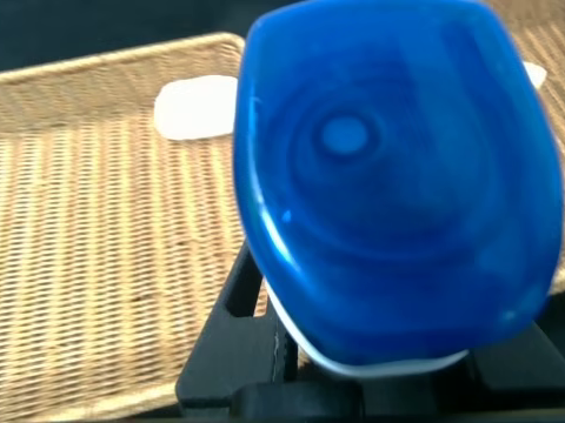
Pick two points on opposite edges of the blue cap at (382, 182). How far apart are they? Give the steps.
Physical size ≈ 5.1 cm
Edges: (234, 182), (563, 182)
Size in pixels = 563 − 234 = 329 px
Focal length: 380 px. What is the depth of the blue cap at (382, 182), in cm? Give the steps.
Distance from the camera = focal length × physical size ÷ size in pixels = 380 × 5.1 ÷ 329 = 5.9 cm
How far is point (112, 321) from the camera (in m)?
0.307
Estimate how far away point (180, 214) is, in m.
0.351
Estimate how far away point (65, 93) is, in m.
0.360
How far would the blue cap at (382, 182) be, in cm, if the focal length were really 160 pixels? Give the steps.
Distance from the camera = focal length × physical size ÷ size in pixels = 160 × 5.1 ÷ 329 = 2.5 cm
